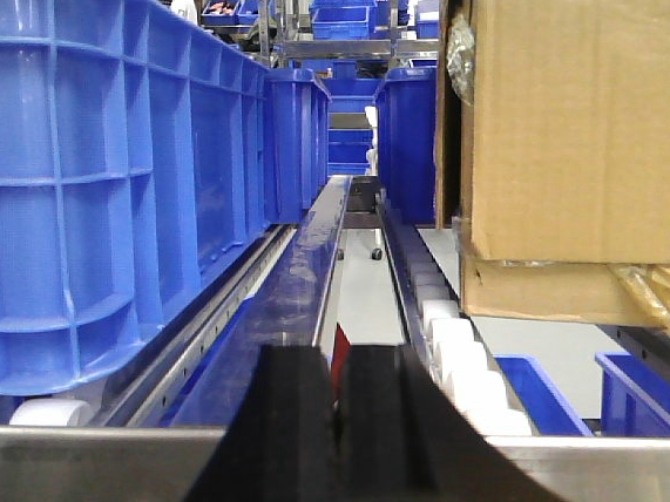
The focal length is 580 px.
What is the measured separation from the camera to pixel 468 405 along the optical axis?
235 mm

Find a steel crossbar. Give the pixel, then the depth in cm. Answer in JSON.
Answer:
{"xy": [66, 473], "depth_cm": 18.3}

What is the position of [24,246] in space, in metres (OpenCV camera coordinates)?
(-0.116, -0.002, 0.220)

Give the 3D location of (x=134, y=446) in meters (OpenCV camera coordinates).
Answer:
(-0.061, 0.059, 0.179)

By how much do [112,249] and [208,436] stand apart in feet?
0.37

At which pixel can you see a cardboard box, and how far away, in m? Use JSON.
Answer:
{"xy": [593, 108], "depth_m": 0.296}

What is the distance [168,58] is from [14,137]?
0.11 m

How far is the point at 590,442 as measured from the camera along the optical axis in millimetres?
184

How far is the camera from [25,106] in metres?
0.21

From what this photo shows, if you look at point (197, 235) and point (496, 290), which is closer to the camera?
point (496, 290)

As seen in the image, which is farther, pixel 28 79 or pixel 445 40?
pixel 445 40

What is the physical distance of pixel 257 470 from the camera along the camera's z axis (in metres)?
0.07

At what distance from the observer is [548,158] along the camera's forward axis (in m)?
0.30

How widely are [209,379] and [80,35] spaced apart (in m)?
0.14

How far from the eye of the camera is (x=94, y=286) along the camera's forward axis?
24.4cm

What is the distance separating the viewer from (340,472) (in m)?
0.08

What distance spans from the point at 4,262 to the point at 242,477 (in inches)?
7.31

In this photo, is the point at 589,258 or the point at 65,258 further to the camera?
the point at 589,258

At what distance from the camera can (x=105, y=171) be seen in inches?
9.63
